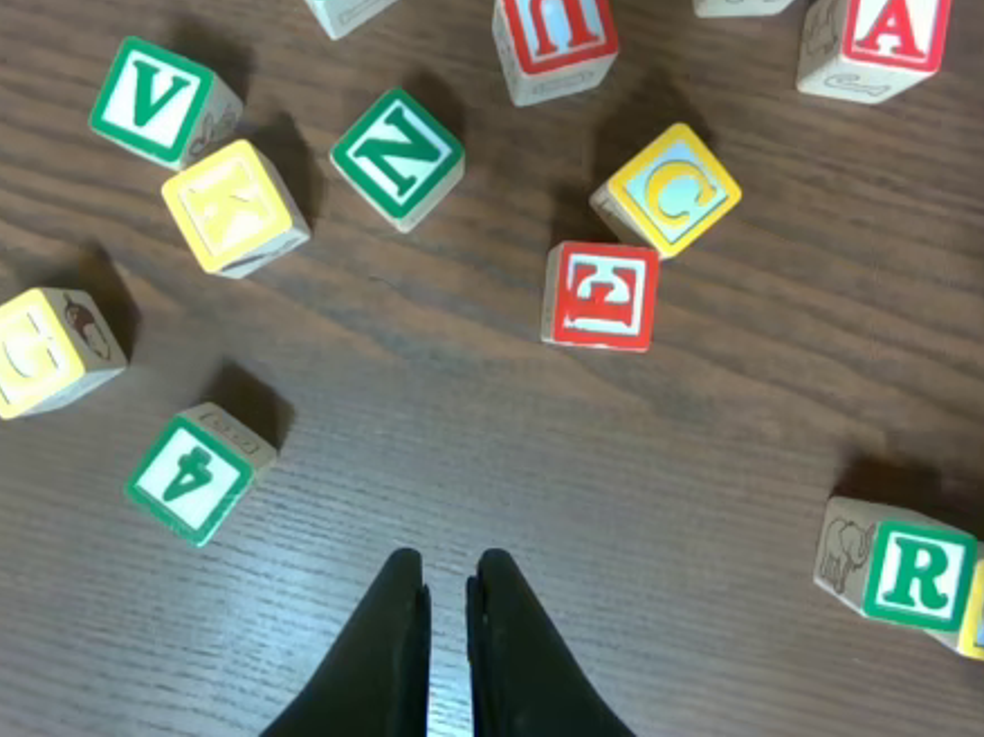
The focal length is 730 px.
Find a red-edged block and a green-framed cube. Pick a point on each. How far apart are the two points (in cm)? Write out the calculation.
Red-edged block: pixel (600, 297), depth ≈ 21.4 cm
Green-framed cube: pixel (396, 156), depth ≈ 21.4 cm
Difference in the image plane ≈ 7.3 cm
Depth difference = 21.4 - 21.4 = 0.0 cm
Total distance = √(difference in the image plane² + depth difference²) = √(7.3² + 0.0²) = 7.3 cm
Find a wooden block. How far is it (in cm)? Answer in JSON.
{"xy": [41, 351], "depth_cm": 21.6}
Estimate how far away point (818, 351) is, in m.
0.24
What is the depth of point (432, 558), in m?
0.24
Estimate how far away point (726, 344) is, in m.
0.24
